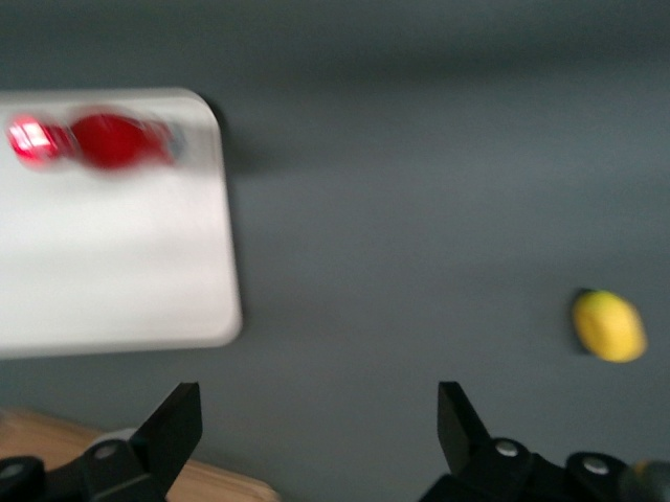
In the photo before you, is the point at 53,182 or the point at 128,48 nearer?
the point at 128,48

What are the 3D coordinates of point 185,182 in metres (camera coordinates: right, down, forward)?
(-0.158, -0.071, 0.414)

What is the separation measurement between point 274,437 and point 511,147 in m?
0.435

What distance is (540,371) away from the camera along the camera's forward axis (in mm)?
489

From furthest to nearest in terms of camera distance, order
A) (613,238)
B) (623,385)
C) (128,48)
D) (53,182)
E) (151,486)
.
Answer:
(623,385)
(613,238)
(53,182)
(128,48)
(151,486)

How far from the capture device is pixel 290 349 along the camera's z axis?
468 millimetres

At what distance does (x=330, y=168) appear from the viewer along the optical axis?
0.419 m

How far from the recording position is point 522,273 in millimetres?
456

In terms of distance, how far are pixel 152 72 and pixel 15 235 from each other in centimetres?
22.7

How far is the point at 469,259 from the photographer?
45.0 cm

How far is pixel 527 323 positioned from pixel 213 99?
1.395 ft

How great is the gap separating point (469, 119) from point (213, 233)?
292mm

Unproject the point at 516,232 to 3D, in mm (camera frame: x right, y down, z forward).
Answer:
(195, -21, 444)

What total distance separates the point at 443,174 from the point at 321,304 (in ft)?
0.638

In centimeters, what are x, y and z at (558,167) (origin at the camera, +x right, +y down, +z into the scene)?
(23.4, -9.0, 42.8)

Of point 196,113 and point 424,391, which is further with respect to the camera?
point 424,391

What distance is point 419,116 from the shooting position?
410 millimetres

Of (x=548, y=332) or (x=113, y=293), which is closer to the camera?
(x=113, y=293)

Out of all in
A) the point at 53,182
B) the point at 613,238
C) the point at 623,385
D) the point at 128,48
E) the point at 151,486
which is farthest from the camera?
the point at 623,385

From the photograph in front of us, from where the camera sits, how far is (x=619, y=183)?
1.428ft

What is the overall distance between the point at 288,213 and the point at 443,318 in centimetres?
21.3

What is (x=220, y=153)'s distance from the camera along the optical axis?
41.0 cm

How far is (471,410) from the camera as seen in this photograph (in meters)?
0.114
